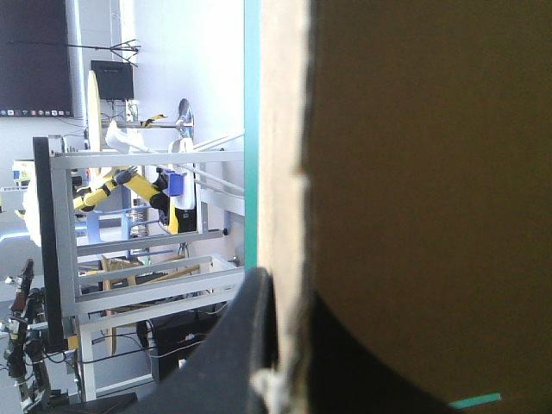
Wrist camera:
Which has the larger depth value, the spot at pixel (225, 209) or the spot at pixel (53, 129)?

The spot at pixel (53, 129)

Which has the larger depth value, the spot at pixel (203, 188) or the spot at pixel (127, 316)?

The spot at pixel (203, 188)

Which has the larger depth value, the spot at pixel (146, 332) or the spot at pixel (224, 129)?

The spot at pixel (224, 129)

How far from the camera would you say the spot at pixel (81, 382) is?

2.03 metres

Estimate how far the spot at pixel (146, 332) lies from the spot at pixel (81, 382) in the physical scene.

0.36 metres

